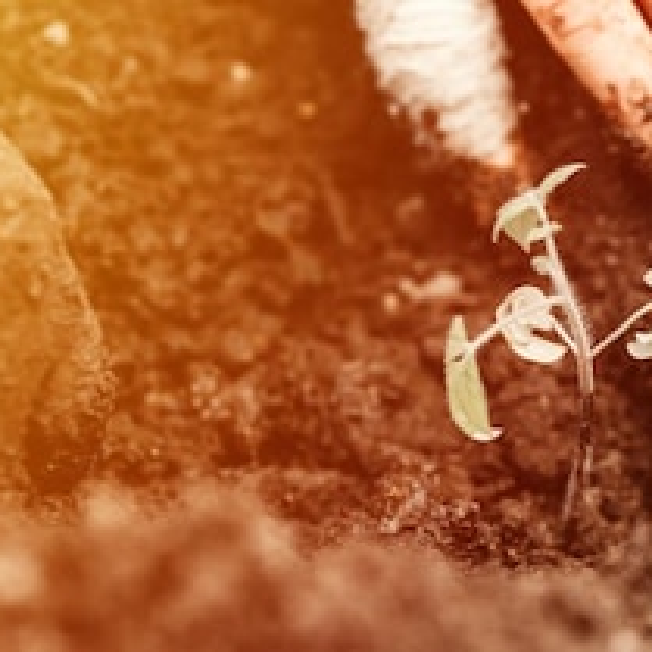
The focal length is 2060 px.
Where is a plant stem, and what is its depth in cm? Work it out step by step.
Position in the image: (581, 369)
Edge pixels: (541, 207), (569, 538)
Size in the image = sqrt((569 - 541)^2 + (538 - 207)^2) = 332 px
Physical size: about 6.7 cm
Distance = focal length * physical size / size in the image = 2060 * 6.7 / 332 = 41.6 cm
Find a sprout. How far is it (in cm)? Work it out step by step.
Position in the image: (553, 326)
Edge pixels: (488, 441), (581, 166)
Size in the image = sqrt((581 - 488)^2 + (441 - 166)^2) = 290 px
Physical size: about 5.8 cm
Distance = focal length * physical size / size in the image = 2060 * 5.8 / 290 = 41.2 cm
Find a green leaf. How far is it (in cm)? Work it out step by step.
Position in the image: (466, 388)
Edge pixels: (450, 322), (481, 441)
Size in the image = sqrt((481 - 450)^2 + (441 - 322)^2) = 123 px
Physical size: about 2.4 cm
Distance = focal length * physical size / size in the image = 2060 * 2.4 / 123 = 40.2 cm
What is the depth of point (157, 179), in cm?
47.0
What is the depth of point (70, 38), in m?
0.469
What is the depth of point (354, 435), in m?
0.452
